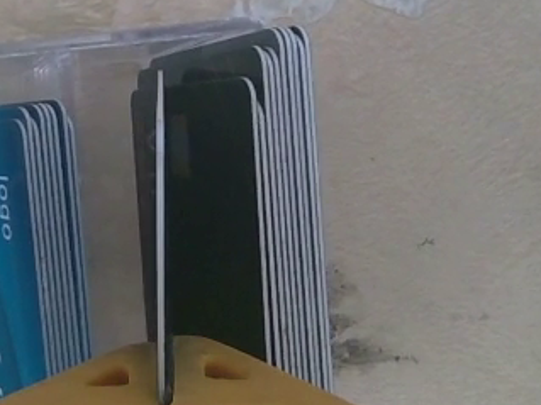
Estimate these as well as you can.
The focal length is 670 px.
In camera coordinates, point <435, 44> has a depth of 17.3 centimeters.
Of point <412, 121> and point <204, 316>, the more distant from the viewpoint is point <412, 121>.
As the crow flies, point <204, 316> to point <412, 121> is 8.9 centimeters.
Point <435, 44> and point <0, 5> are 11.0 centimeters apart.
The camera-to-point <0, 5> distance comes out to 15.7 centimeters.
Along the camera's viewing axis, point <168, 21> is 16.3 centimeters out.
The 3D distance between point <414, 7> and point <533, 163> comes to 5.0 centimeters.
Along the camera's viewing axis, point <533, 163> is 18.1 centimeters out.
